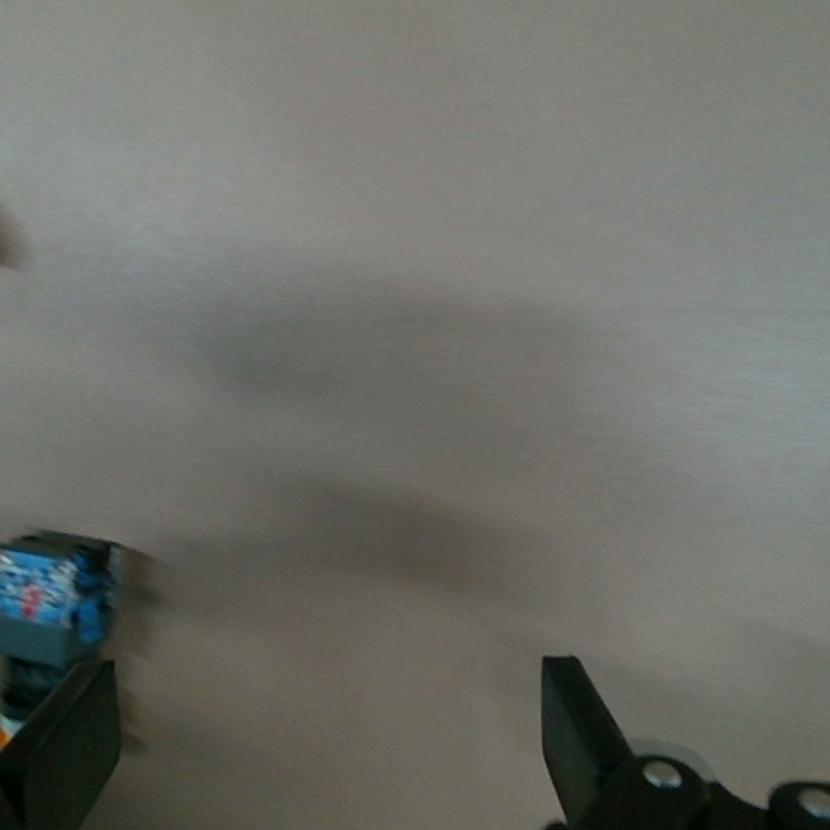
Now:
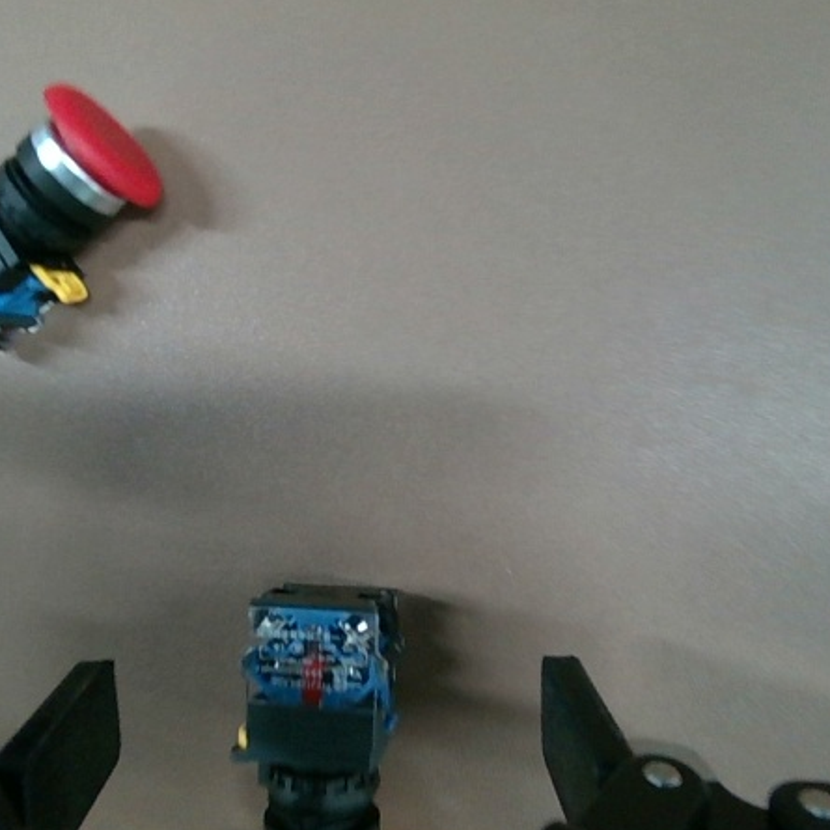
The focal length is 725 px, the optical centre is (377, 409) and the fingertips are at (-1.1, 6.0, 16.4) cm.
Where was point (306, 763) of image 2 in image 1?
[22, 656]
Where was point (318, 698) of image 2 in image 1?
[29, 614]
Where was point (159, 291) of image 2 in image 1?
out of view
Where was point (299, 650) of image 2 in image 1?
[21, 581]
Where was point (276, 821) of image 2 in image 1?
[11, 696]
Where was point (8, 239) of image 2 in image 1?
out of view
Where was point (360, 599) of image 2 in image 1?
[75, 549]
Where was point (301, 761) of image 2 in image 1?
[18, 655]
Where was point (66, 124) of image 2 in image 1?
out of view
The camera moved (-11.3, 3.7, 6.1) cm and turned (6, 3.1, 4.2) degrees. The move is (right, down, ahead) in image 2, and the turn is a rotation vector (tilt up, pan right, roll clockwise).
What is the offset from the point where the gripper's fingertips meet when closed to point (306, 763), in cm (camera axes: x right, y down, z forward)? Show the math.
Match in image 1: (22, 656)
Lens distortion: small
Without the rotation = (22, 656) rotated by (-6, -3.1, -4.2) degrees = (-22, 782)
Shift in x = -22 - 306 = -328 px
Pixels from centre = -22 - 377 = -399 px
Depth = (focal length · move right - pixels from centre · move ahead) / shift = (725 · (-11.3) - (-399) · 6.1) / (-328) = (-8192.5 - (-2433.9)) / (-328) = -5758.6 / (-328) = 17.6 cm
Right of the camera = (x - centre x) · depth / focal length = (306 - 377) · 17.6 / 725 = -1.7 cm
Down from the camera = (y - centre y) · depth / focal length = (763 - 409) · 17.6 / 725 = 8.6 cm
From the fingertips = (right, down, depth) - fingertips = (-1.7, 8.6, 17.6) - (-1.1, 6.0, 16.4) = (-0.6, 2.6, 1.2) cm
Between the fingers? no
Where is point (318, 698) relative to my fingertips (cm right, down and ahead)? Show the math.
Match in image 1: (29, 614)
Lens distortion: small
Without the rotation = (29, 614) rotated by (-6, -3.1, -4.2) degrees = (-15, 735)
Shift in x = -15 - 318 = -333 px
Pixels from centre = -15 - 377 = -392 px
Depth = (focal length · move right - pixels from centre · move ahead) / shift = (725 · (-11.3) - (-392) · 6.1) / (-333) = (-8192.5 - (-2391.2)) / (-333) = -5801.3 / (-333) = 17.4 cm
Right of the camera = (x - centre x) · depth / focal length = (318 - 377) · 17.4 / 725 = -1.4 cm
Down from the camera = (y - centre y) · depth / focal length = (698 - 409) · 17.4 / 725 = 6.9 cm
From the fingertips = (right, down, depth) - fingertips = (-1.4, 6.9, 17.4) - (-1.1, 6.0, 16.4) = (-0.3, 0.9, 1.0) cm
Between the fingers? maybe
